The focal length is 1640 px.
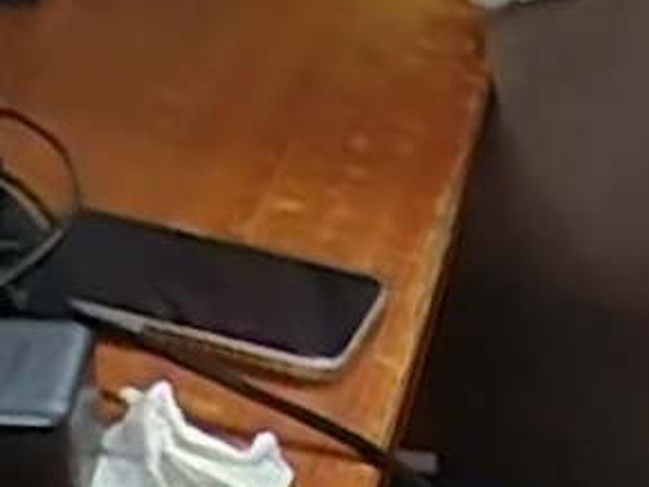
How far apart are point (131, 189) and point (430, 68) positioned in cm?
24.3

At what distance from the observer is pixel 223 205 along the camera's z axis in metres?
0.74

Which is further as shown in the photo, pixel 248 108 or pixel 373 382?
pixel 248 108

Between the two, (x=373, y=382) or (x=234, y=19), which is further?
(x=234, y=19)

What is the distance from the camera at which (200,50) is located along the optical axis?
2.800 ft

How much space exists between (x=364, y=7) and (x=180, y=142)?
0.632ft

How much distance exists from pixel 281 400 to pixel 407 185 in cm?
20.2

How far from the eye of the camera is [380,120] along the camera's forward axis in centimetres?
83.4

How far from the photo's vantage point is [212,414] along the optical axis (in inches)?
24.00

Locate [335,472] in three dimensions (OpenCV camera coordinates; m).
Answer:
(0.004, 0.081, 0.584)

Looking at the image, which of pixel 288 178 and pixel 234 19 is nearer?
pixel 288 178

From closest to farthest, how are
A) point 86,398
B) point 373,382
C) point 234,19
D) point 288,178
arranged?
point 86,398 < point 373,382 < point 288,178 < point 234,19

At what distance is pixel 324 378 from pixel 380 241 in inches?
4.73

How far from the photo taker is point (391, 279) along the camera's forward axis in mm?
711

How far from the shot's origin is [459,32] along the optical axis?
942mm

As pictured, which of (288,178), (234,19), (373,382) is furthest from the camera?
(234,19)

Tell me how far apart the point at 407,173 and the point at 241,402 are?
8.82 inches

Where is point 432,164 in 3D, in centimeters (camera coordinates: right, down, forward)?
(5.3, -3.9, 80.6)

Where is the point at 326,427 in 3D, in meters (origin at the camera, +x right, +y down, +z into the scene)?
(0.001, 0.067, 0.597)

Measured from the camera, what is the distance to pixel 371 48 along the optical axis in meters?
0.92

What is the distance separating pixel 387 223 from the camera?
750 mm

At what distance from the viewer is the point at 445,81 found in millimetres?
873

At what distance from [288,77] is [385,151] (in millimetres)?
84
